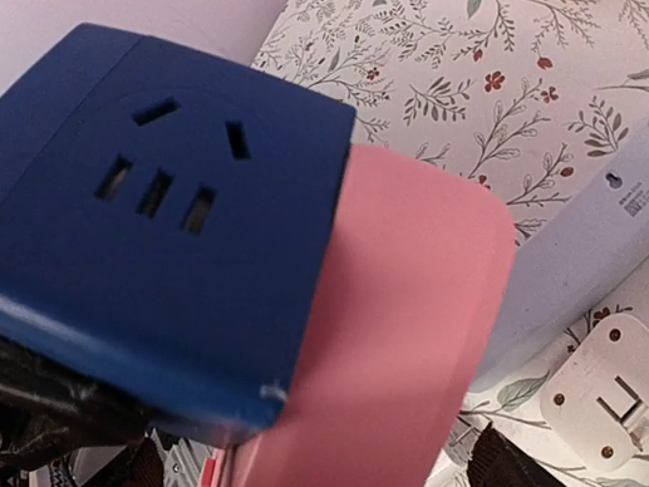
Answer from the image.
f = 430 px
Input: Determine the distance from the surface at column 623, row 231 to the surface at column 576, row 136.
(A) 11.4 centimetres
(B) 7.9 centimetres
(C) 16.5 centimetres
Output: (B)
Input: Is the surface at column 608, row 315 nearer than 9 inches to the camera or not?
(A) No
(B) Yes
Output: (B)
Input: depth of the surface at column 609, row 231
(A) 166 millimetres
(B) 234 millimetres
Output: (A)
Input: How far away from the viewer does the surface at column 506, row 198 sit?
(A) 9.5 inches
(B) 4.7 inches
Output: (A)
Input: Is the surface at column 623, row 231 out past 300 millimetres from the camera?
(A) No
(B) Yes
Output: (A)
